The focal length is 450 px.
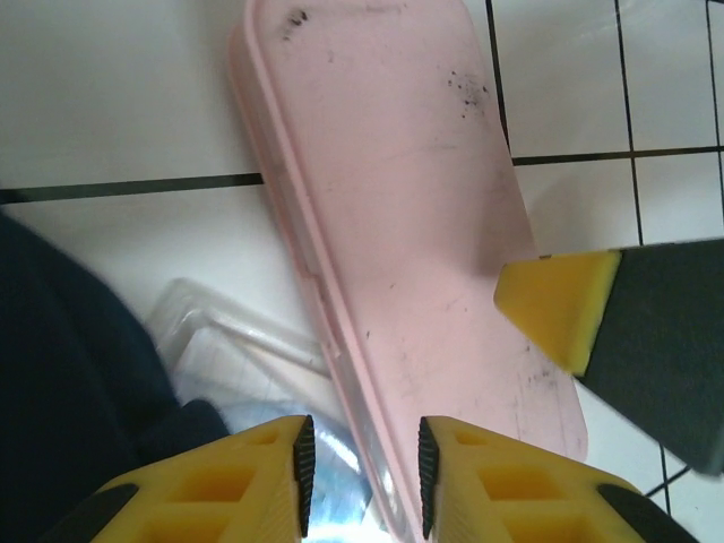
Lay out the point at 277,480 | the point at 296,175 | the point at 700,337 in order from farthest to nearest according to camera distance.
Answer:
the point at 296,175
the point at 700,337
the point at 277,480

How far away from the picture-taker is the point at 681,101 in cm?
28.1

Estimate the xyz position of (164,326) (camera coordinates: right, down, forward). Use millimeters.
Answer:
(-62, 17, 141)

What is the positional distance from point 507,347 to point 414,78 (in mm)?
99

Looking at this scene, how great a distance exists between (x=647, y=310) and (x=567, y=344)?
0.067ft

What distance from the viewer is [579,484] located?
2.51 inches

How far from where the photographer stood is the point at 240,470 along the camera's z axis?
0.232 ft

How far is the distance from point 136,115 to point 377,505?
16.4cm

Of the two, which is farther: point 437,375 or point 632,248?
point 437,375

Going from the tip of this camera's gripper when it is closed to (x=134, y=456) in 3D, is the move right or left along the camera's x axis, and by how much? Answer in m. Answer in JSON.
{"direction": "left", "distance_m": 0.065}

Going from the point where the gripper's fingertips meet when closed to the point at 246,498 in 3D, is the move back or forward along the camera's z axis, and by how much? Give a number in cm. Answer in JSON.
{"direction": "back", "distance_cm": 3.2}

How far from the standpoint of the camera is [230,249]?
0.15 metres

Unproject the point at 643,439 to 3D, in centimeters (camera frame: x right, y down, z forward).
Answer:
(16.6, 9.7, 25.9)

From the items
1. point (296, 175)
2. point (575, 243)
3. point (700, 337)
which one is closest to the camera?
point (700, 337)

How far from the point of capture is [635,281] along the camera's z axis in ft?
0.35

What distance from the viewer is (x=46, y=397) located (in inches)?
4.57

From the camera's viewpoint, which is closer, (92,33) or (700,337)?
(700,337)

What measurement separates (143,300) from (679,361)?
147mm

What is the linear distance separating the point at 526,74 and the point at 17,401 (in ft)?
0.78

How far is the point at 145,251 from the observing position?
139 millimetres

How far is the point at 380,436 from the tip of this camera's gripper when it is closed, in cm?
4.4

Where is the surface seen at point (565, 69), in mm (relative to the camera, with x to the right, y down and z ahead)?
(106, -106, 230)

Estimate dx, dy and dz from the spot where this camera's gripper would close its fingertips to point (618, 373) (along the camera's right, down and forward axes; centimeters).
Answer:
(6.2, -1.0, 1.6)

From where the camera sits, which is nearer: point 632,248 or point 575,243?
point 632,248

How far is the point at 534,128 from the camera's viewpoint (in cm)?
21.9

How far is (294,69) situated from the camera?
12.9 cm

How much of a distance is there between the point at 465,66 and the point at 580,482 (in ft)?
0.46
